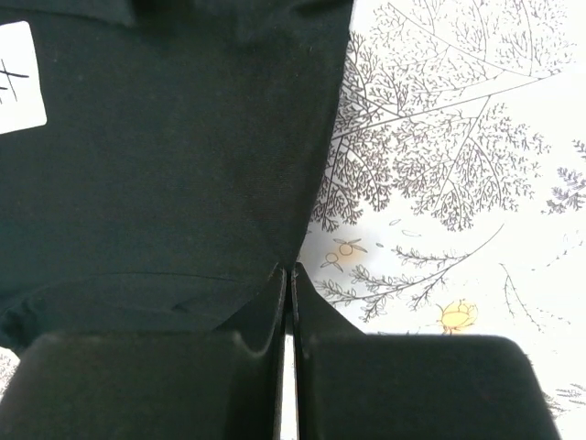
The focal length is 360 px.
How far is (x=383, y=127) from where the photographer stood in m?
0.157

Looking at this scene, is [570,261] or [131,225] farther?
[131,225]

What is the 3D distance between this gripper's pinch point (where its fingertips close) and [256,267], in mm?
49

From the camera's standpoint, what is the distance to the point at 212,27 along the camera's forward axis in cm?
15.5

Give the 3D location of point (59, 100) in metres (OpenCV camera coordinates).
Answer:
(-0.121, -0.064, 0.184)

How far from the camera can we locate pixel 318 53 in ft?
0.496

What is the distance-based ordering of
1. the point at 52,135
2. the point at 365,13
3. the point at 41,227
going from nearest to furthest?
1. the point at 365,13
2. the point at 52,135
3. the point at 41,227

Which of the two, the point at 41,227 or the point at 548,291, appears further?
the point at 41,227

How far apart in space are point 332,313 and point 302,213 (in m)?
0.093

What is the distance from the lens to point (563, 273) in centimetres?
16.3

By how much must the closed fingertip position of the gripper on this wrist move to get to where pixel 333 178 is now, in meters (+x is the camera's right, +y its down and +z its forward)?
(0.020, -0.041, 0.021)

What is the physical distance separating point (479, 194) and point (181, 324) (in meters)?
0.177

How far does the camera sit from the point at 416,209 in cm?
16.7

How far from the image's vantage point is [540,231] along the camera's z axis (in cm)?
15.8

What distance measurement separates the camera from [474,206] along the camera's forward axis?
161 mm

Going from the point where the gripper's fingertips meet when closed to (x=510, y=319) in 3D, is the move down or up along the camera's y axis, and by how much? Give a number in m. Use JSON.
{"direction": "down", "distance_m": 0.028}

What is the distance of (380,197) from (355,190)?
1.2 centimetres

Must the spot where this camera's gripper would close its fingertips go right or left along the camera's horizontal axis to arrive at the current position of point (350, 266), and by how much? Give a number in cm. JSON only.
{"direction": "right", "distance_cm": 3.1}

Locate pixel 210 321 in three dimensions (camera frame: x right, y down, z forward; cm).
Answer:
(-4.9, 5.7, 21.3)

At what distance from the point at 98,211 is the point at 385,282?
0.538 ft

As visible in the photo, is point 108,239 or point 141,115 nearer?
point 141,115

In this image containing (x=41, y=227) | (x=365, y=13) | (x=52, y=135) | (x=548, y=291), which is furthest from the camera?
(x=41, y=227)

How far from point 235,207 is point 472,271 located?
0.121 m

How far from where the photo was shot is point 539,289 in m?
0.168

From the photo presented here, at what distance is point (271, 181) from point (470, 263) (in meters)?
0.103

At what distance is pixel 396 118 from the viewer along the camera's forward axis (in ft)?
0.506

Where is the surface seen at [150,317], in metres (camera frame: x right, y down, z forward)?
(-0.088, 0.058, 0.221)
